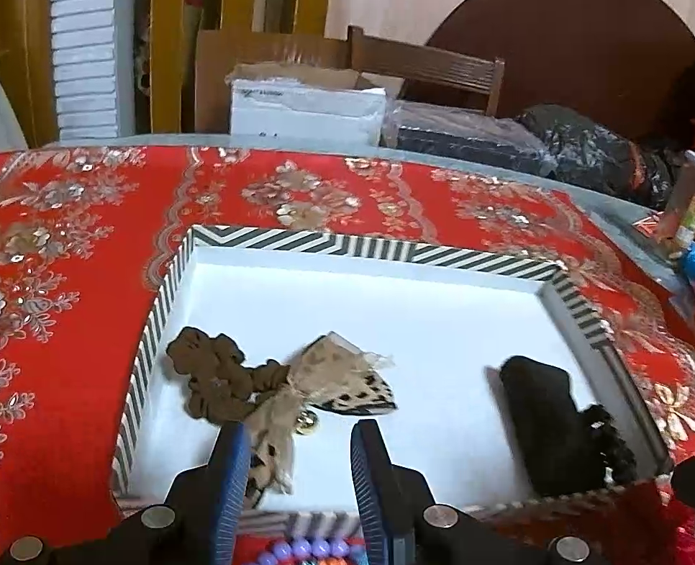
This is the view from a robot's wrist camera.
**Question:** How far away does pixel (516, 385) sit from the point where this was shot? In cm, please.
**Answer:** 27.5 centimeters.

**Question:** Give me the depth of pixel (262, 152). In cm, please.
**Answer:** 54.8 centimeters.

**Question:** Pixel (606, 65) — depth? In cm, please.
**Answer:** 106.0 centimeters.

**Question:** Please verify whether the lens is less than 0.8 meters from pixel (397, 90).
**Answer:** No.

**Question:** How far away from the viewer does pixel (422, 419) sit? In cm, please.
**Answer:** 26.1 centimeters.

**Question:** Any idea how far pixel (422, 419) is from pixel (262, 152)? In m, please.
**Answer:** 0.412 meters.

